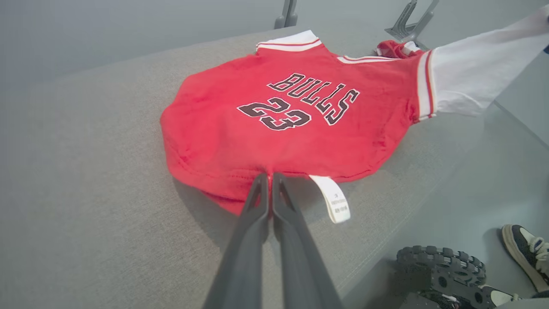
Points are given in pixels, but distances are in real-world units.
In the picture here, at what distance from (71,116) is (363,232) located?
43.6 cm

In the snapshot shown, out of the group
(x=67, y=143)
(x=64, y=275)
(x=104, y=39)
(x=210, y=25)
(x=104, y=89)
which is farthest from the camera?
(x=210, y=25)

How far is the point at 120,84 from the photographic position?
1.091 feet

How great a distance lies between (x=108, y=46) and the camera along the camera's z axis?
1.808 ft

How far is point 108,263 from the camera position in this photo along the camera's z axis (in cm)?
20.4

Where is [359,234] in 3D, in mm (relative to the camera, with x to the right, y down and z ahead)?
(117, 115, 286)

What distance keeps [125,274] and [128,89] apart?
0.867ft

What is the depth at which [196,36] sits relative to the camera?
675mm

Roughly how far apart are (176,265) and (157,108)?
0.22m

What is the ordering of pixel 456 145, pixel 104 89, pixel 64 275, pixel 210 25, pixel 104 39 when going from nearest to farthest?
pixel 64 275
pixel 104 89
pixel 456 145
pixel 104 39
pixel 210 25

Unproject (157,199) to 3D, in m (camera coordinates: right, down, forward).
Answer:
(-0.134, 0.057, 0.244)

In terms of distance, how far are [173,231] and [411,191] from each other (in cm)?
35.6

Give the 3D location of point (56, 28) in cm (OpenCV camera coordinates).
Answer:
(-48.0, -27.1, 43.8)

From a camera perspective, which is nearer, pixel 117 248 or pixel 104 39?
pixel 117 248

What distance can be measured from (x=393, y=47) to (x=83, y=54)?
0.76 m

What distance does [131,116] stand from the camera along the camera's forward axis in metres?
0.30

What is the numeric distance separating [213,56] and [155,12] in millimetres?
309

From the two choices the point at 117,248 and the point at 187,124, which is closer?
the point at 117,248

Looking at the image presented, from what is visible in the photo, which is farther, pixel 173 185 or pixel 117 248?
pixel 173 185

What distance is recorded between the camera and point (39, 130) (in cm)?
26.6

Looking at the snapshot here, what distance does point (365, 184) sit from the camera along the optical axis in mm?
325

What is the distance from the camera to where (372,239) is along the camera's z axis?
28.8 centimetres

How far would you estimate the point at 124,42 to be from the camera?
56.8 cm
